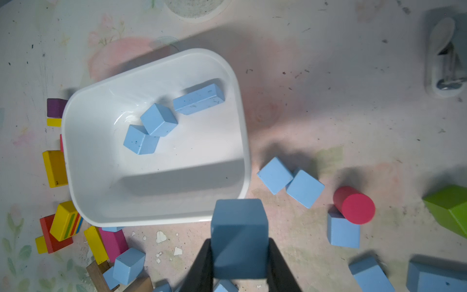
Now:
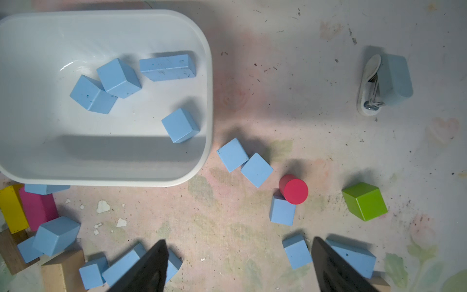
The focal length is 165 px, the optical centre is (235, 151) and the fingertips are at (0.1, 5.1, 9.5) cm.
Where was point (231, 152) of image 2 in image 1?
[273, 172]
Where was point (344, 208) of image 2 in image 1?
[429, 220]
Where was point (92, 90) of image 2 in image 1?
[138, 136]
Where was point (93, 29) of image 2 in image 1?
[133, 84]
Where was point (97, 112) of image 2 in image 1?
[145, 154]
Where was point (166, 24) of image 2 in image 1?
[191, 62]
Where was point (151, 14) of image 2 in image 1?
[177, 57]
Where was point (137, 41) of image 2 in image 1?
[169, 83]
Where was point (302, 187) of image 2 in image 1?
[367, 203]
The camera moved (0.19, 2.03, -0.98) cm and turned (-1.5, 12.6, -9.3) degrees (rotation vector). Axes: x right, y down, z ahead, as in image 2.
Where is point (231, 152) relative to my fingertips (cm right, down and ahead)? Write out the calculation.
Match in image 1: (273, 172)
Lens distortion: small
With the camera's turn undone = (273, 172) rotated by (1.5, -12.6, 9.3) degrees = (233, 170)
Shift in y = 170 − 152 = 18 px
Pixels from centre = 170 − 151 = 19 px
Depth = (focal length × move down − pixels from centre × move ahead) / shift = (165 × 2.03 − 19 × (-0.98)) / 18 = (334.95 − (-18.62)) / 18 = 353.57 / 18 = 19.6 cm
Right of the camera = (x − centre x) × depth / focal length = (231 − 235) × 19.6 / 165 = -0.5 cm
Down from the camera = (y − centre y) × depth / focal length = (152 − 151) × 19.6 / 165 = 0.1 cm
Offset = (right, down, depth) − fingertips = (-0.5, 0.1, 19.6) − (0.1, 5.1, 9.5) = (-0.6, -5.0, 10.1) cm
Between the fingers? no
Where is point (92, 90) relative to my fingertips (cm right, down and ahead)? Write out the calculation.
Match in image 1: (138, 136)
Lens distortion: small, but non-square pixels can throw off triangulation
Depth by eye ≈ 20.5 cm
Right of the camera ≈ -18.0 cm
Down from the camera ≈ -7.1 cm
Offset = (right, down, depth) − fingertips = (-18.0, -7.1, 20.5) − (0.1, 5.1, 9.5) = (-18.1, -12.2, 11.0) cm
Between the fingers? no
